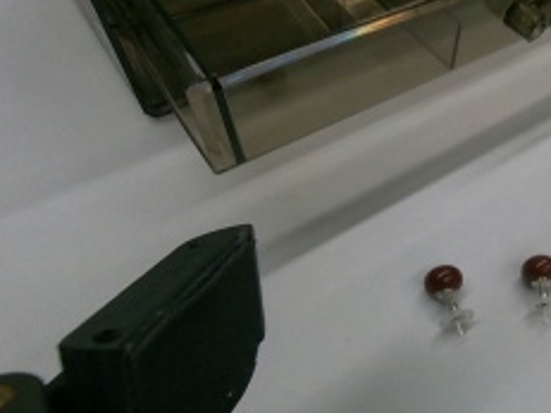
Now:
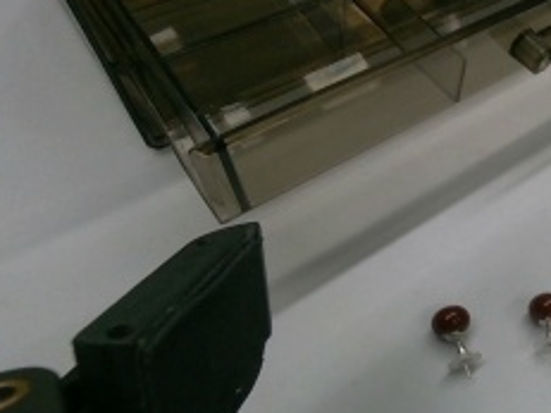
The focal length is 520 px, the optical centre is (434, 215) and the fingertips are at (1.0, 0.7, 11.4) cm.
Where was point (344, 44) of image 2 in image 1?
[342, 22]
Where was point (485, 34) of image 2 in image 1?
[480, 2]
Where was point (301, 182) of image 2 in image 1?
[297, 139]
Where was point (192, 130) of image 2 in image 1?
[188, 80]
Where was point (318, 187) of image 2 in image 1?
[314, 157]
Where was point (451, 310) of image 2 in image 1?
[444, 268]
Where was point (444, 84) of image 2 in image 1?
[440, 52]
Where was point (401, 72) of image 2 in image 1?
[396, 34]
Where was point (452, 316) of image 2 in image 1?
[444, 274]
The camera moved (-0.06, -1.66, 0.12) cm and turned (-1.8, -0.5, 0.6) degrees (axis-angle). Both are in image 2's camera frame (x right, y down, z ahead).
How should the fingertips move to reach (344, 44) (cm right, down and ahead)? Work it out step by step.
In image 1: (342, 22)
Lens distortion: small
Corrected for the turn = (342, 22) rotated by (1.8, 0.5, -0.6) degrees = (343, 4)
Disparity in y = 4 − 44 = -40 px
Pixels from centre = 4 − 215 = -211 px
Depth = (focal length × move down − pixels from centre × move ahead) ÷ disparity = (520 × (-1.66) − (-211) × 0.12) ÷ (-40) = (-863.2 − (-25.32)) ÷ (-40) = -837.88 ÷ (-40) = 20.9 cm
Right of the camera = (x − centre x) × depth ÷ focal length = (344 − 434) × 20.9 ÷ 520 = -3.6 cm
Down from the camera = (y − centre y) × depth ÷ focal length = (44 − 215) × 20.9 ÷ 520 = -6.9 cm
Offset = (right, down, depth) − fingertips = (-3.6, -6.9, 20.9) − (1.0, 0.7, 11.4) = (-4.6, -7.6, 9.5) cm
Between the fingers? no
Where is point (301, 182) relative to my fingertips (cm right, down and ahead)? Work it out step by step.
In image 1: (297, 139)
Lens distortion: small
Corrected for the turn = (297, 139) rotated by (1.8, 0.5, -0.6) degrees = (300, 124)
Disparity in y = 124 − 182 = -58 px
Pixels from centre = 124 − 215 = -91 px
Depth = (focal length × move down − pixels from centre × move ahead) ÷ disparity = (520 × (-1.66) − (-91) × 0.12) ÷ (-58) = (-863.2 − (-10.92)) ÷ (-58) = -852.28 ÷ (-58) = 14.7 cm
Right of the camera = (x − centre x) × depth ÷ focal length = (301 − 434) × 14.7 ÷ 520 = -3.8 cm
Down from the camera = (y − centre y) × depth ÷ focal length = (182 − 215) × 14.7 ÷ 520 = -0.9 cm
Offset = (right, down, depth) − fingertips = (-3.8, -0.9, 14.7) − (1.0, 0.7, 11.4) = (-4.8, -1.6, 3.3) cm
Between the fingers? no
